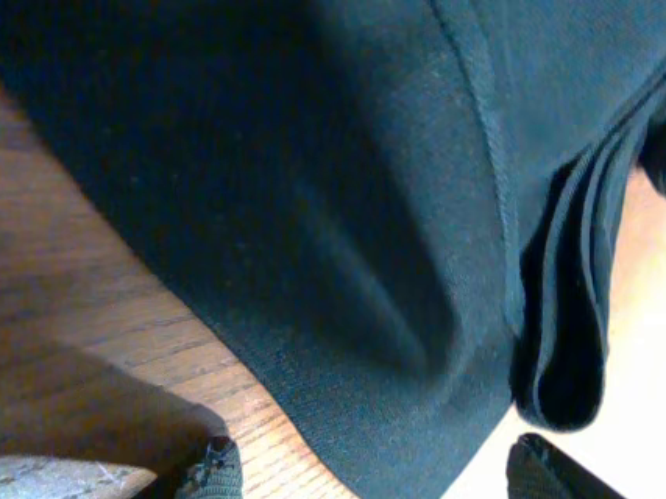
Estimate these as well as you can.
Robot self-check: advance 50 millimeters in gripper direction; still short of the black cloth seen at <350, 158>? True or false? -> False.
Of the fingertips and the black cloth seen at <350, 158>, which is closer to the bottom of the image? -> The fingertips.
